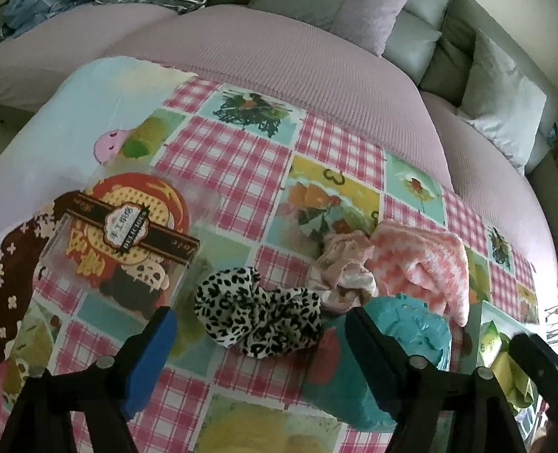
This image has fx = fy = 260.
**Quick one: the leopard scrunchie @ (257, 317) or point (474, 300), which is farther out from the camera?**
point (474, 300)

**Estimate the camera's range to point (292, 401). In cm, please. Roughly is fine.**
roughly 17 centimeters

**Which is at a greater distance from the camera, point (428, 379) or point (179, 248)?**
point (179, 248)

**How far away does point (134, 311) sit from the point where this was shot? In cm, please. Roughly is fine.**
roughly 12 centimeters

**Report the depth value at point (418, 167). In cm, please. Roughly is fine.**
roughly 38 centimeters

**How far away from the viewer does point (75, 337) sit? In cm, please. Roughly is fine.**
roughly 14 centimeters

